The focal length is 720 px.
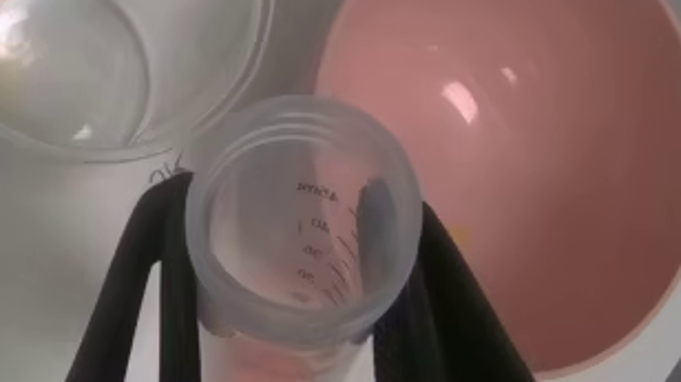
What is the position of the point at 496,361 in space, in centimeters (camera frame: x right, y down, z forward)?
(1.8, 2.0, 8.9)

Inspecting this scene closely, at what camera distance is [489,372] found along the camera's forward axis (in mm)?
88

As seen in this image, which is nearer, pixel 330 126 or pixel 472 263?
pixel 330 126

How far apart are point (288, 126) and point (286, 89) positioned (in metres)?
0.18

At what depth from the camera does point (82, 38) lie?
244mm

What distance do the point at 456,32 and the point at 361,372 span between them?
13.6 centimetres

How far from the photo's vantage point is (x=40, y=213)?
23.4cm

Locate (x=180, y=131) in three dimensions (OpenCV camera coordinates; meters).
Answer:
(-0.058, -0.022, 0.257)

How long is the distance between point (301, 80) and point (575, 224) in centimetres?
11.8

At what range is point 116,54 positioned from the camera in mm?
249

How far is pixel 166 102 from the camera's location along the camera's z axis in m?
0.26

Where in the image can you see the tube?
(292,283)

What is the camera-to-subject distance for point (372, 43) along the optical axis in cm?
26.7

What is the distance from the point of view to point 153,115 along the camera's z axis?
0.25 metres

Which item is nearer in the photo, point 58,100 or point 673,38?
point 58,100

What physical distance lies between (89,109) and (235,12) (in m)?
0.07

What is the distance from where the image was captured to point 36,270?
0.23m
